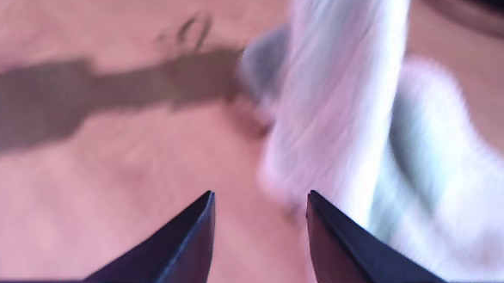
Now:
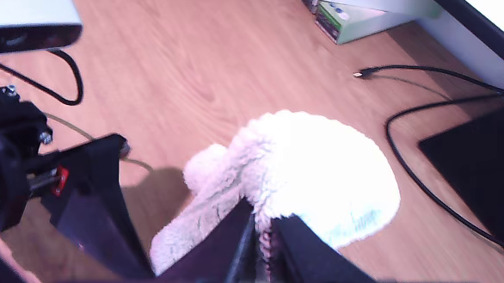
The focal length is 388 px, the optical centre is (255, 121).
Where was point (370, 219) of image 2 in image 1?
moved
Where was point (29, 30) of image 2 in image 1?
moved
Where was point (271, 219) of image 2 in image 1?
moved
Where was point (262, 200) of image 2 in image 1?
moved
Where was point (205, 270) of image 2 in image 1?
on the gripper
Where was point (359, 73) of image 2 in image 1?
out of view
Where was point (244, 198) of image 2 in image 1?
moved
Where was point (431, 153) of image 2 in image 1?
out of view
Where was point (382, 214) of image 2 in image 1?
moved
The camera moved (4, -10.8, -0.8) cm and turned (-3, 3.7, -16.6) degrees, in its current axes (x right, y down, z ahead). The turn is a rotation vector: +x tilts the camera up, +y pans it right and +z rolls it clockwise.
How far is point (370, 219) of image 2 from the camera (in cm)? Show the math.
Same point in image 1: it moved, so can't triangulate
Depth ~ 13.5 cm
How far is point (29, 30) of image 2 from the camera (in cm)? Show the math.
Same point in image 1: it moved, so can't triangulate
Depth ~ 17.2 cm
